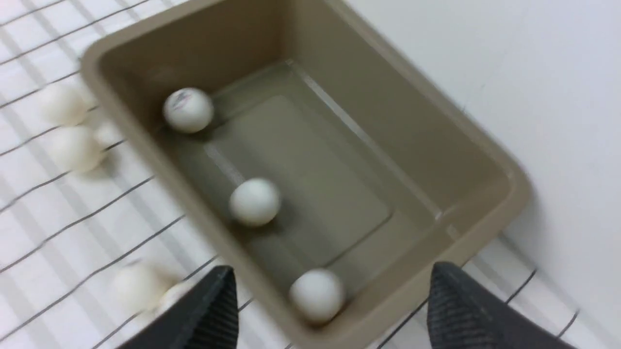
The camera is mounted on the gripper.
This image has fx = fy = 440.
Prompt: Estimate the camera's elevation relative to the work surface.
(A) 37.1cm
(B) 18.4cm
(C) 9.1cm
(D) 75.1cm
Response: (A)

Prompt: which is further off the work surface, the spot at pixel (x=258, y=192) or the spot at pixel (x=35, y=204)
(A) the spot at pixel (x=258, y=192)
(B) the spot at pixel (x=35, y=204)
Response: (A)

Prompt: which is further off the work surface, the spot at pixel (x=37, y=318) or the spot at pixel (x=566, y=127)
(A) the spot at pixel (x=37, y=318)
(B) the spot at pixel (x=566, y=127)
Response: (B)

